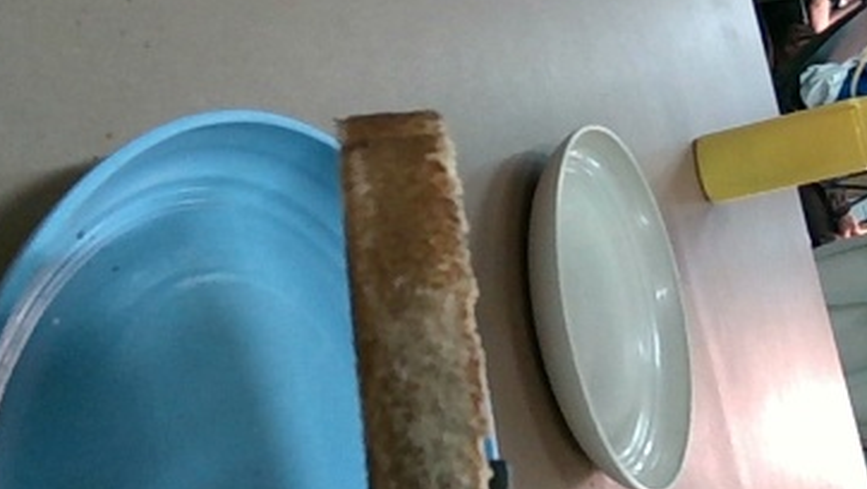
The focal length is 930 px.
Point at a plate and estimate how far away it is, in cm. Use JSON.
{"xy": [144, 396], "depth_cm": 21.9}
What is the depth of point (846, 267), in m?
2.05
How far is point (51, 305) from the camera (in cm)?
20.1
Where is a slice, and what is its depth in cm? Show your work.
Position in the image: (417, 324)
Opposite edges: (356, 360), (483, 348)
Span in pixels = √((483 − 356)² + (360 − 348)²) = 128 px
Actual span ≈ 1.7 cm
Depth = focal length × actual span / span in pixels = 930 × 1.7 / 128 = 12.4 cm
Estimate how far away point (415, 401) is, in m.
0.12
